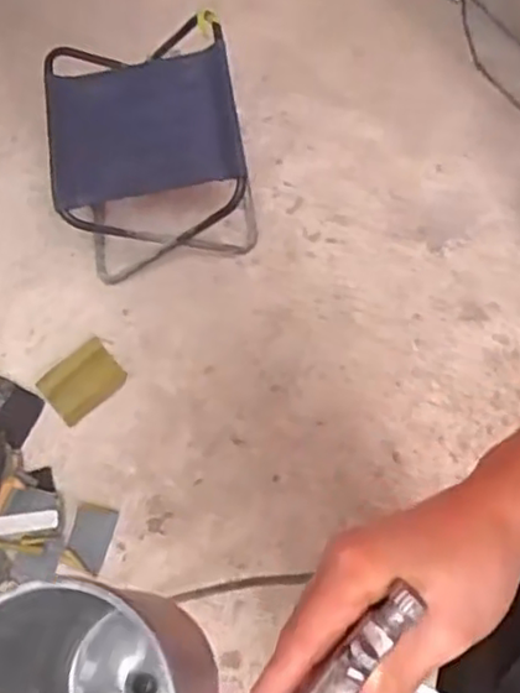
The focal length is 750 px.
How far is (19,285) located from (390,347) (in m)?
0.71

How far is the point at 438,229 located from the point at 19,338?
0.82 m

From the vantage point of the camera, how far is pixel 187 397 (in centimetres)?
134.5

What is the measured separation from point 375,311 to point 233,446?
36.1 centimetres

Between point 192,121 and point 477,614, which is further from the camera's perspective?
point 192,121

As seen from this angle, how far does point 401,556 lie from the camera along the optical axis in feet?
1.11

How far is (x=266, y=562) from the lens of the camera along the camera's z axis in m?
1.23

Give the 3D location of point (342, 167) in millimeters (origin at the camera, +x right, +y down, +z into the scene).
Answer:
(163, -354, 1465)

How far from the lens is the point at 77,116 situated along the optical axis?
116.7 cm

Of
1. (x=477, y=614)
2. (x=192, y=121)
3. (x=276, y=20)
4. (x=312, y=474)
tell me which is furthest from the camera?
(x=276, y=20)

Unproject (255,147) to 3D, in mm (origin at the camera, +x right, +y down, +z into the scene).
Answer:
(-8, -392, 1453)

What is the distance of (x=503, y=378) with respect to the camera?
1.32 m

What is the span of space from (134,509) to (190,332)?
0.33 meters

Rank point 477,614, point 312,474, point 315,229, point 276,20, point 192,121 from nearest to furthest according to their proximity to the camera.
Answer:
point 477,614 < point 192,121 < point 312,474 < point 315,229 < point 276,20

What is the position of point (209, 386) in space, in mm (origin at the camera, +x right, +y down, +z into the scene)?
(-91, 72, 1357)

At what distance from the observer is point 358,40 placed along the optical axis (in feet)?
5.11

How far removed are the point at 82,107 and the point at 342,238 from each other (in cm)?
53.9

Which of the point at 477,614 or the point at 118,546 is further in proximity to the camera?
the point at 118,546

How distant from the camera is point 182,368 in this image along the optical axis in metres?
1.36

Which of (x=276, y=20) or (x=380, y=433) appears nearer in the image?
(x=380, y=433)

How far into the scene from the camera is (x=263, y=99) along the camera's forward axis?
149.7 centimetres

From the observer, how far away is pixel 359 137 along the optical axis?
1.50 meters

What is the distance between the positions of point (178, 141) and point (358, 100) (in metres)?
0.52
